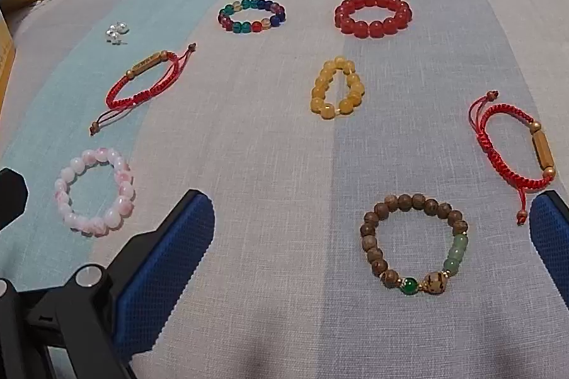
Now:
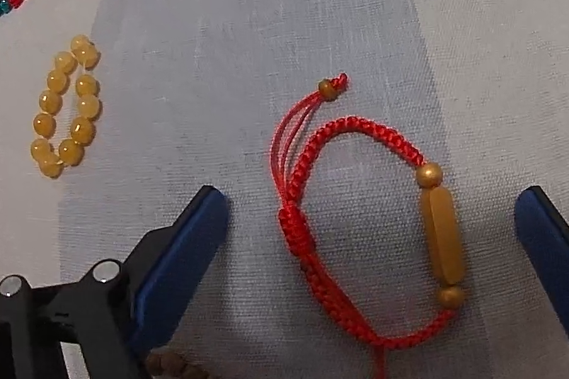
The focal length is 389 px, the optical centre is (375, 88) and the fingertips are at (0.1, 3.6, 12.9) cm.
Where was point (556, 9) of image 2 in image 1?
out of view
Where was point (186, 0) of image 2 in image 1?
[406, 54]
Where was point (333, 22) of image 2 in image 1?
[486, 74]
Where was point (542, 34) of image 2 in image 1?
out of view
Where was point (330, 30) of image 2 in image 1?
[485, 76]
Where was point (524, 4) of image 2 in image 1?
[568, 76]
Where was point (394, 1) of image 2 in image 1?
[511, 69]
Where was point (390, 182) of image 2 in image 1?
[519, 130]
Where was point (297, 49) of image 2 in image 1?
[471, 81]
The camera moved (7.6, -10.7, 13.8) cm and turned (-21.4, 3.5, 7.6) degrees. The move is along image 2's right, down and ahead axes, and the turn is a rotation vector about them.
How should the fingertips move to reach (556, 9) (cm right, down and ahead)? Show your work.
Match in image 1: out of view, so can't triangulate
Estimated depth ≈ 14.2 cm
Right of the camera ≈ 7.2 cm
Down from the camera ≈ -3.2 cm
Offset = (right, down, depth) - fingertips = (7.2, -3.2, 14.2) - (0.1, 3.6, 12.9) = (7.1, -6.8, 1.3) cm
If I closed now, would that point be between the fingertips? no
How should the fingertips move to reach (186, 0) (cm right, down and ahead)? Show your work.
Match in image 1: (406, 54)
Lens distortion: too large to triangulate
Estimated depth ≈ 15.0 cm
Right of the camera ≈ -8.2 cm
Down from the camera ≈ -3.8 cm
Offset = (right, down, depth) - fingertips = (-8.2, -3.8, 15.0) - (0.1, 3.6, 12.9) = (-8.3, -7.4, 2.1) cm
If I closed now, would that point be between the fingertips? no
